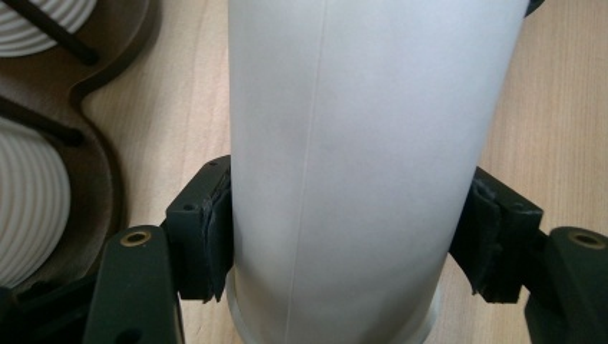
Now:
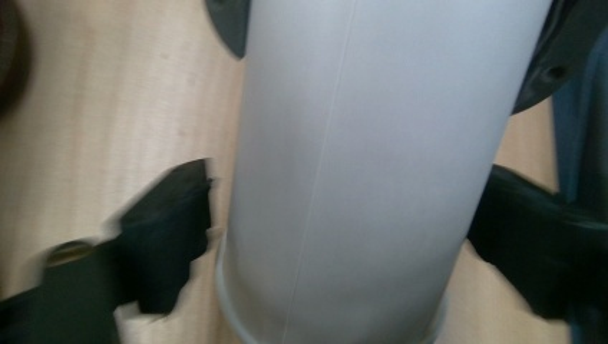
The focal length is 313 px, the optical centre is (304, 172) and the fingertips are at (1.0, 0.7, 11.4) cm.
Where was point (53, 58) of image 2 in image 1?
[177, 14]
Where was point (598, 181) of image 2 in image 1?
out of view
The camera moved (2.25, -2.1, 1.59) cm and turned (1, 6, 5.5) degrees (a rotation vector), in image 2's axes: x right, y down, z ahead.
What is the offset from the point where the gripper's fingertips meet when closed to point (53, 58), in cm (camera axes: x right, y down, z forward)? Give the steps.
In image 1: (177, 14)
Lens distortion: small
Without the rotation = (177, 14) rotated by (-1, -6, -5.5) degrees = (123, 28)
Disparity in x = 123 − 53 = 70 px
Pixels from centre = 123 − 304 = -181 px
Depth = (focal length × move right − pixels from centre × move ahead) ÷ disparity = (313 × 2.25 − (-181) × 1.59) ÷ 70 = (704.25 − (-287.79)) ÷ 70 = 992.04 ÷ 70 = 14.2 cm
Right of the camera ≈ -11.5 cm
Down from the camera ≈ -5.3 cm
Offset = (right, down, depth) − fingertips = (-11.5, -5.3, 14.2) − (1.0, 0.7, 11.4) = (-12.5, -6.0, 2.8) cm
If I closed now, would that point be between the fingertips? no
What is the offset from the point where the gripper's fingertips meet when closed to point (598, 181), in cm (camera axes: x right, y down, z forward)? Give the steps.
In image 1: out of view, so can't triangulate
Estimated depth ≈ 16.8 cm
Right of the camera ≈ 16.0 cm
Down from the camera ≈ 0.5 cm
Offset = (right, down, depth) − fingertips = (16.0, 0.5, 16.8) − (1.0, 0.7, 11.4) = (15.0, -0.2, 5.4) cm
If I closed now, would that point be between the fingertips? no
